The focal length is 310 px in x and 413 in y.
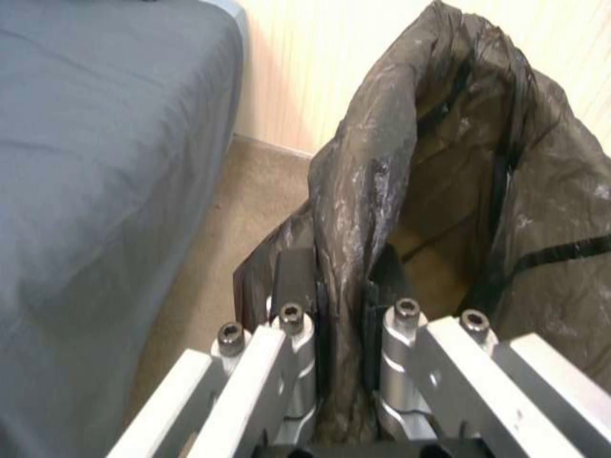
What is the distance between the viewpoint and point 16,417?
218mm

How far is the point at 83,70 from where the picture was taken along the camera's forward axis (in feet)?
1.323

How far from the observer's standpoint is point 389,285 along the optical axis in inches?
4.27

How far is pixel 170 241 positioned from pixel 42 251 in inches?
6.94

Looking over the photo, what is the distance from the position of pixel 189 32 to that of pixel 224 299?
0.374 meters

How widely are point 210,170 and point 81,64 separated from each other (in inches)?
8.33

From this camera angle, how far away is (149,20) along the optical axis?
541 mm

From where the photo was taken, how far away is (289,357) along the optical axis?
89 mm

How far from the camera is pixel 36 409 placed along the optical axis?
0.233 meters

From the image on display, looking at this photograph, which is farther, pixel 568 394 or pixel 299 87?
pixel 299 87

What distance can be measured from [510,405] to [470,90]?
6.00 inches

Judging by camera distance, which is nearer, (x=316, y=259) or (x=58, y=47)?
(x=316, y=259)

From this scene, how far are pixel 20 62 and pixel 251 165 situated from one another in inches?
21.44

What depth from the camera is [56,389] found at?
25.0cm

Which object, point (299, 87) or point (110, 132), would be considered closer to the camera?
point (110, 132)

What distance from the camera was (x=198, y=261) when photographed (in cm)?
65.6

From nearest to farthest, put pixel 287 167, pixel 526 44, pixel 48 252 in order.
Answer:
1. pixel 48 252
2. pixel 526 44
3. pixel 287 167

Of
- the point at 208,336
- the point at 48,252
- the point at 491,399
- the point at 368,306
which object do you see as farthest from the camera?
the point at 208,336

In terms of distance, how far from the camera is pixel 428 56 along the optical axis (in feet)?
0.504

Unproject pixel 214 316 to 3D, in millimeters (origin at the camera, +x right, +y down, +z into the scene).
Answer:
(-167, 117, 588)

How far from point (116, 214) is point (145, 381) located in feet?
0.917

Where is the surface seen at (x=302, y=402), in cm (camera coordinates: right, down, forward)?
(0.0, 4.0, 9.9)

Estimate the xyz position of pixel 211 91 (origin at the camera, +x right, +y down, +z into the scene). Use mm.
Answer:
(-153, -178, 517)
